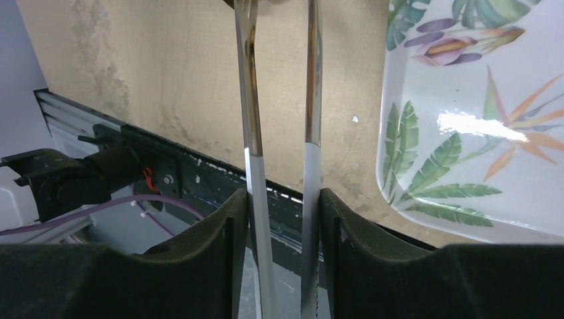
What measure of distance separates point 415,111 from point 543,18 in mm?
84

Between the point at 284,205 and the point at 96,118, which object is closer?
the point at 284,205

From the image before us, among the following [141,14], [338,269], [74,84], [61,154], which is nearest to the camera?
[338,269]

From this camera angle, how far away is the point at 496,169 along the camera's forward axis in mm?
200

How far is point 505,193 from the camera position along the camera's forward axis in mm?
203

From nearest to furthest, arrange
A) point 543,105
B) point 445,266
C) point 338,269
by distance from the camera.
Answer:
point 445,266 < point 338,269 < point 543,105

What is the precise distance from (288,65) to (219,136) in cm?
13.0

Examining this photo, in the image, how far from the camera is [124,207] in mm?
549

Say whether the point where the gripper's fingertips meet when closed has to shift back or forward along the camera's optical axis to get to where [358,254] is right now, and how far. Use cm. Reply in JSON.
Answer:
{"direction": "back", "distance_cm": 8.2}

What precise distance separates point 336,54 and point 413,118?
7.8cm

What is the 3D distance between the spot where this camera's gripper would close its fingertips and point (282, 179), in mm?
167

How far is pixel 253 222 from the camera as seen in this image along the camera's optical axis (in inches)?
5.18

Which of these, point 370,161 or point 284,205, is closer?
point 370,161

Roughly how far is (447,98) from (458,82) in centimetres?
1.3

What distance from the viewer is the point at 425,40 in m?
0.19

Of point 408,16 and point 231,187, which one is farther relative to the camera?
point 231,187

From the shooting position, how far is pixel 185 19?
0.29 meters

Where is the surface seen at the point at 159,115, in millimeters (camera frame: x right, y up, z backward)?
(-172, 64, -383)

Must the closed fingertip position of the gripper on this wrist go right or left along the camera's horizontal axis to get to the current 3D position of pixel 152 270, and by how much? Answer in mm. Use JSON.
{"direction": "left", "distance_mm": 20}

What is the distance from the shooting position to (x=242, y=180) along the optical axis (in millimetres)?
348

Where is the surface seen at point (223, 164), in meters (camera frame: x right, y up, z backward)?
(-0.080, -0.001, -0.362)

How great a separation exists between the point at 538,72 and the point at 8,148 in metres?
0.77

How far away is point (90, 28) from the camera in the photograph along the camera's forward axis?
382mm

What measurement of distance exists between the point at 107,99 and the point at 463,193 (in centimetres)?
47.9

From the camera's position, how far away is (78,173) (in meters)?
0.35

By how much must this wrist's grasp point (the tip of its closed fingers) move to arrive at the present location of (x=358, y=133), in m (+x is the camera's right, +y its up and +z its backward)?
(0.063, 0.041, -0.099)

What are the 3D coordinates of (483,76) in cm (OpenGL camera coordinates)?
(12.5, 5.6, -18.1)
